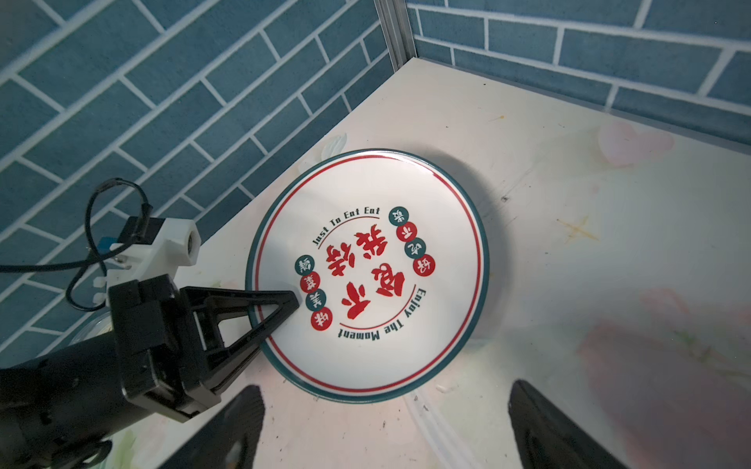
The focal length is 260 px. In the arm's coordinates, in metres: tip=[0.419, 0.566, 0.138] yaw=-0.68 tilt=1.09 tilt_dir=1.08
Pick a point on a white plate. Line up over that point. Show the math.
White plate: at (367, 272)
Going straight down, the gripper lands at: (434, 415)
Gap right in the picture: about -0.043 m
Gap up in the picture: about 0.101 m
Picture right, in the arm's axes = (cos(yaw), sin(yaw)) = (cos(-0.68), sin(-0.68)) = (0.778, -0.629)
Picture up, in the arm's axes = (-sin(yaw), cos(yaw)) = (0.629, 0.778)
Move = gap right * picture right + gap up * picture up = -0.043 * (0.778, -0.629) + 0.101 * (0.629, 0.778) = (0.030, 0.106) m
Goal = tip + move = (0.419, 0.566) + (0.030, 0.106) = (0.449, 0.672) m
Distance to move = sqrt(0.030^2 + 0.106^2) = 0.110 m
Lined up to begin with (within 0.02 m)? 0.110 >= 0.02, so no
